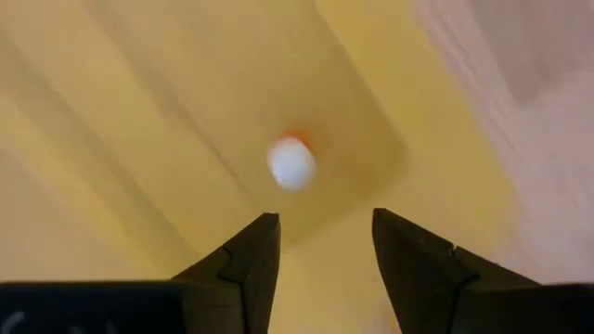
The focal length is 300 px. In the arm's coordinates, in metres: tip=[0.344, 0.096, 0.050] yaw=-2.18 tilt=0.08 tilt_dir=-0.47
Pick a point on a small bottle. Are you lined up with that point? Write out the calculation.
Small bottle: pixel (291, 162)
Where the gripper would land: (320, 176)
Gap right in the image ≈ -0.013 m
Gap up in the image ≈ 0.019 m
Image right, in the arm's axes = (cos(yaw), sin(yaw)) = (cos(-2.18), sin(-2.18)) = (-0.572, -0.820)
Image up, in the arm's axes = (-sin(yaw), cos(yaw)) = (0.820, -0.572)
Move = gap right × image right + gap up × image up = -0.013 × (-0.572, -0.820) + 0.019 × (0.820, -0.572) = (0.023, 0.000) m
Target = tip + move = (0.344, 0.096) + (0.023, 0.000) = (0.367, 0.096) m
Distance to move = √(0.023² + 0.000²) = 0.023 m
Lined up (within 0.02 m)? 0.023 ≥ 0.02, so no
